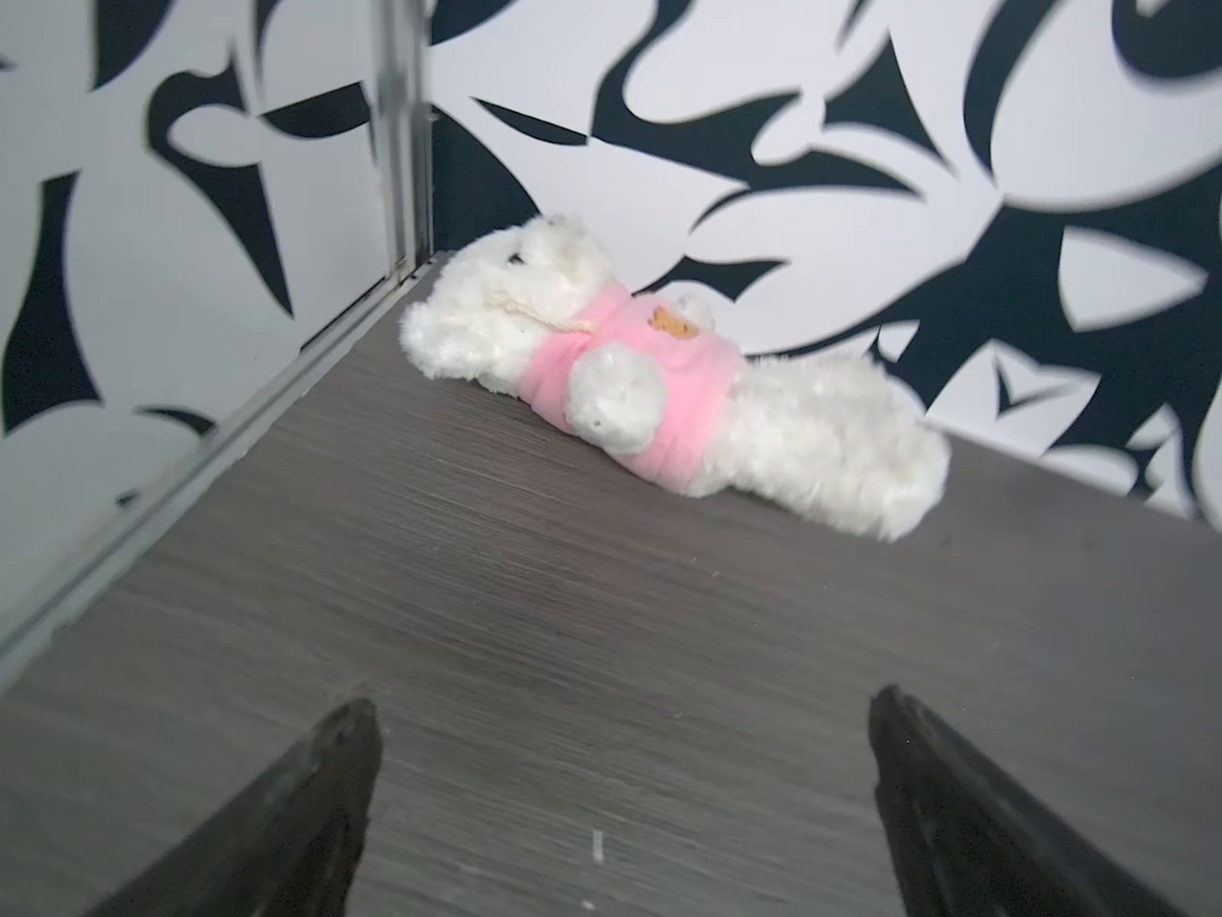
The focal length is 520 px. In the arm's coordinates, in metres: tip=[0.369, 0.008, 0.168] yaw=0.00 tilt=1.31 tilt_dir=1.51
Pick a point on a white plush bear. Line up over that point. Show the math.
White plush bear: pixel (800, 432)
Spot straight below the gripper: (529, 893)
Offset right in the picture ~ 0.107 m
Offset up in the picture ~ 0.161 m
Picture right, in the arm's axes = (cos(yaw), sin(yaw)) = (cos(0.00), sin(0.00)) = (1.000, 0.000)
Picture up, in the arm's axes = (-sin(yaw), cos(yaw)) = (0.000, 1.000)
Move = offset right * picture right + offset up * picture up = 0.107 * (1.000, 0.000) + 0.161 * (0.000, 1.000) = (0.107, 0.161) m
Goal = tip + move = (0.369, 0.008) + (0.107, 0.161) = (0.476, 0.169) m
Distance to move = sqrt(0.107**2 + 0.161**2) = 0.193 m
Lined up before the move (within 0.02 m)? 0.193 >= 0.02, so no
